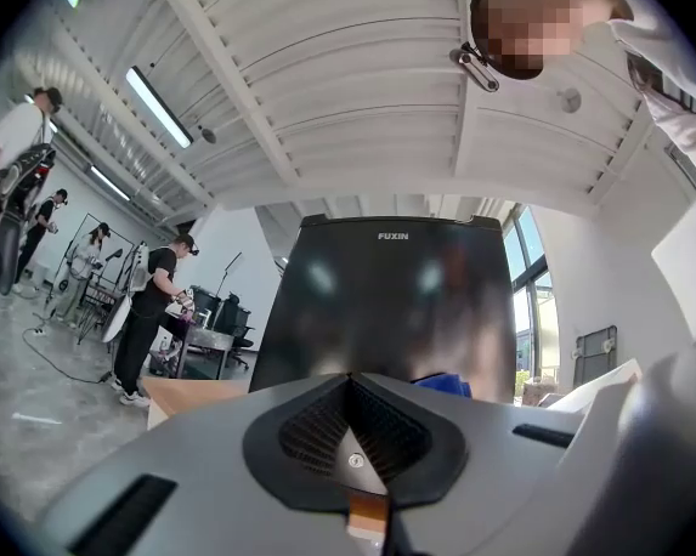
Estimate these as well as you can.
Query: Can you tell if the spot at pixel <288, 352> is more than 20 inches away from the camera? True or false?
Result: False
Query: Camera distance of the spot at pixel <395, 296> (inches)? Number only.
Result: 10.7
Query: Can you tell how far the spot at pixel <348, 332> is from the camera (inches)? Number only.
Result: 10.6
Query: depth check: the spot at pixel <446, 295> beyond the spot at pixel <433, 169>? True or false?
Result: False
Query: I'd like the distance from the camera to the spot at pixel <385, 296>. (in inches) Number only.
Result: 10.9
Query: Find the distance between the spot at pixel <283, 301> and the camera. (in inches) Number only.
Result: 12.7
